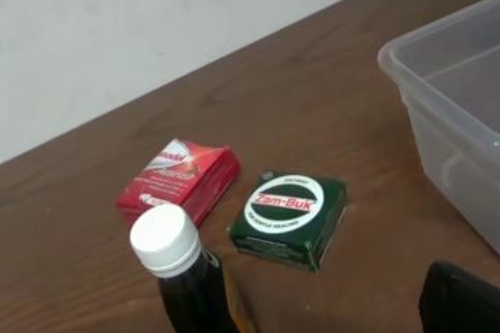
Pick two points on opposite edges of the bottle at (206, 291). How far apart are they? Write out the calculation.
Physical size ≈ 3.6 cm
Edges: (167, 312), (231, 279)
Size in the image = √((231 − 167)² + (312 − 279)²) = 72 px
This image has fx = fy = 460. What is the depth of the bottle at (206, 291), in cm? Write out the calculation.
Depth = focal length × physical size / size in the image = 460 × 3.6 / 72 = 23.0 cm
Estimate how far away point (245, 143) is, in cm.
44.8
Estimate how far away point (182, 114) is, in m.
0.551
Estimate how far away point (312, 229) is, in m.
0.296
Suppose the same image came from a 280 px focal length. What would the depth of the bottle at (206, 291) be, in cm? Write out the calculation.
Depth = focal length × physical size / size in the image = 280 × 3.6 / 72 = 14.0 cm
